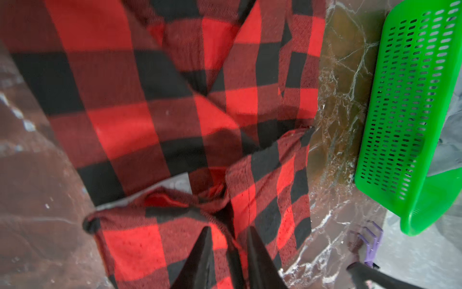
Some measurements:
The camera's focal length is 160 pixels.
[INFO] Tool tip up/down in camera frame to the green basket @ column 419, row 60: Up
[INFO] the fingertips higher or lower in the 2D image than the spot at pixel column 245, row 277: Higher
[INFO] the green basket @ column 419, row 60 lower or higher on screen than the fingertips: Higher
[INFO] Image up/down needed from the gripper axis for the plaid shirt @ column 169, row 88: Up
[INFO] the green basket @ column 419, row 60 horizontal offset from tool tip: 26.0 centimetres to the right
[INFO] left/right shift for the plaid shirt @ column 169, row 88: 4.8 centimetres to the left
